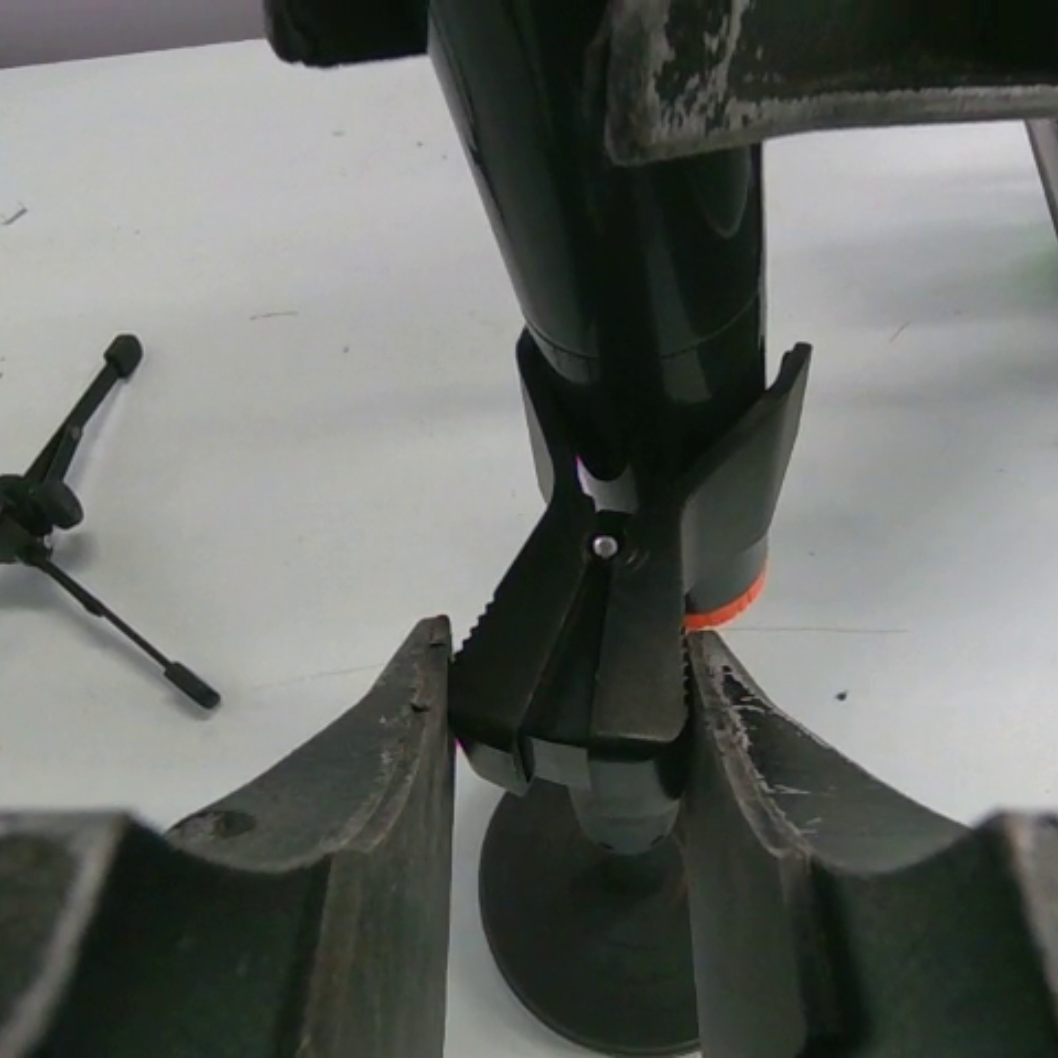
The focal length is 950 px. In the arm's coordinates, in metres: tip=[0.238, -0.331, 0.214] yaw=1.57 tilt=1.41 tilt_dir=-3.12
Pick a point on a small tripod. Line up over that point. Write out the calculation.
Small tripod: pixel (7, 516)
Spot straight below the gripper: (584, 651)
Offset right in the picture ≈ -0.268 m
Offset up in the picture ≈ 0.148 m
Picture right, in the arm's axes = (cos(yaw), sin(yaw)) = (cos(1.57), sin(1.57)) = (0.001, 1.000)
Picture up, in the arm's axes = (-sin(yaw), cos(yaw)) = (-1.000, 0.001)
Move = offset right × picture right + offset up × picture up = -0.268 × (0.001, 1.000) + 0.148 × (-1.000, 0.001) = (-0.148, -0.268) m
New position = tip + move = (0.238, -0.331) + (-0.148, -0.268) = (0.090, -0.599) m
Length of the move = √((-0.148)² + (-0.268)²) = 0.306 m
Lined up before moving (within 0.02 m)? 0.306 ≥ 0.02, so no
